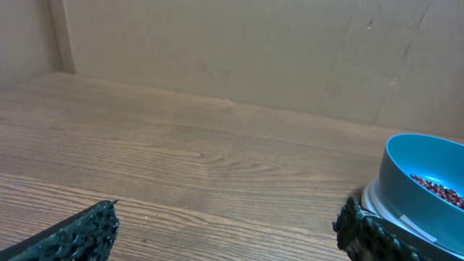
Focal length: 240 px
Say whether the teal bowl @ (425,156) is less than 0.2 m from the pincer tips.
no
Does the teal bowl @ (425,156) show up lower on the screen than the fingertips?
no
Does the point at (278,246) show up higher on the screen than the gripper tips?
no
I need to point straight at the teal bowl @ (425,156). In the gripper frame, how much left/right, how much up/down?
right by 0.282 m, then down by 0.110 m
